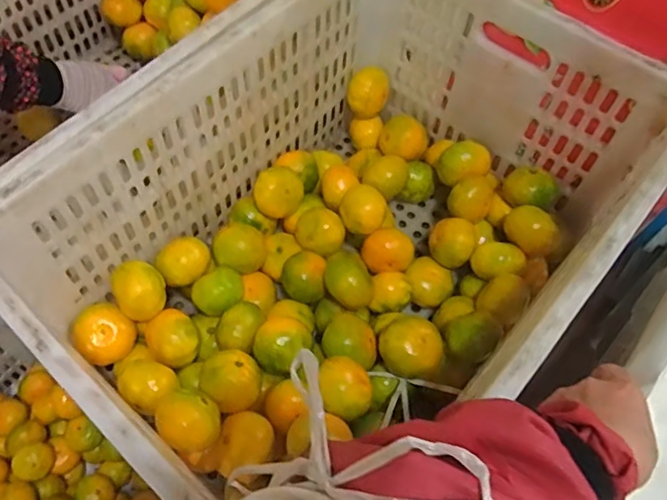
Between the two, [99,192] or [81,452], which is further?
[81,452]

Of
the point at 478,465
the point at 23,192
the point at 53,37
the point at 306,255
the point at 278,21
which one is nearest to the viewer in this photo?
the point at 478,465

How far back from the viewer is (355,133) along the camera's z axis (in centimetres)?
86.2

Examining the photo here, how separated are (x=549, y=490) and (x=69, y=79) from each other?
776 mm

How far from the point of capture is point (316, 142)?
2.848 feet

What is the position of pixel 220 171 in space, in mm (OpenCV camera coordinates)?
(-140, -98, 689)

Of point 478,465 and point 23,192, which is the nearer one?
point 478,465

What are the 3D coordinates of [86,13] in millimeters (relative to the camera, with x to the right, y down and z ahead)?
(-416, -399, 925)

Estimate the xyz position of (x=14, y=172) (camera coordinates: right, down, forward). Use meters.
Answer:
(-0.277, -0.067, 0.473)

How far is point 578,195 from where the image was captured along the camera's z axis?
764 millimetres

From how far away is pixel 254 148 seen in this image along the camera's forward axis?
2.396ft

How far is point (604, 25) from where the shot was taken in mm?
605

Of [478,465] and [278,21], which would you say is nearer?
[478,465]

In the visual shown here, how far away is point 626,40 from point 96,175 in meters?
0.553

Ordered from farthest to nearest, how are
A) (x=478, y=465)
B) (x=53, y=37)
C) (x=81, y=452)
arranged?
(x=81, y=452) > (x=53, y=37) > (x=478, y=465)

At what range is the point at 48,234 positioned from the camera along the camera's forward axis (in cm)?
51.3

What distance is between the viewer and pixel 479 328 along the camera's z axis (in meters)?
0.626

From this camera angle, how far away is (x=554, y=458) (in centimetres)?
32.0

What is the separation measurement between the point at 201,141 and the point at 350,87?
287 millimetres

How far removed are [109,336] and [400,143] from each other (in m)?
0.450

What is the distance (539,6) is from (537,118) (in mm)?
138

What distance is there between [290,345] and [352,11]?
43.1 centimetres

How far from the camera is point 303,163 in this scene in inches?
30.52
